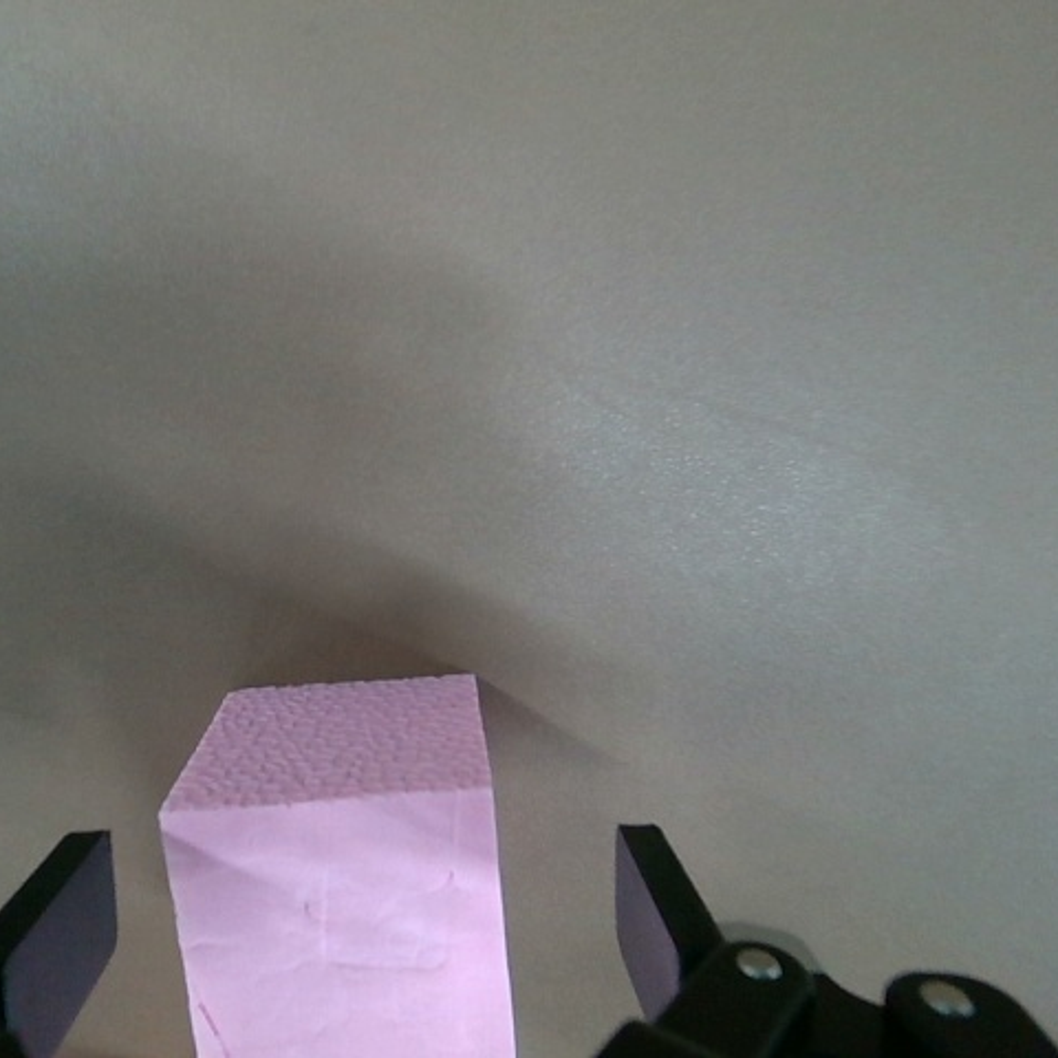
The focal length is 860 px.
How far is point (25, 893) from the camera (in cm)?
12.5
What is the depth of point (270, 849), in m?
0.152
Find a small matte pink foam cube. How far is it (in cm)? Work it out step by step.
Position in the image: (331, 810)
Edge pixels: (173, 891), (496, 862)
Apparent span = √((496 - 173)² + (891 - 862)²) = 324 px
Actual span ≈ 5.9 cm
Distance = focal length · actual span / apparent span = 860 · 5.9 / 324 = 15.7 cm
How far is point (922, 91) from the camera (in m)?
0.184
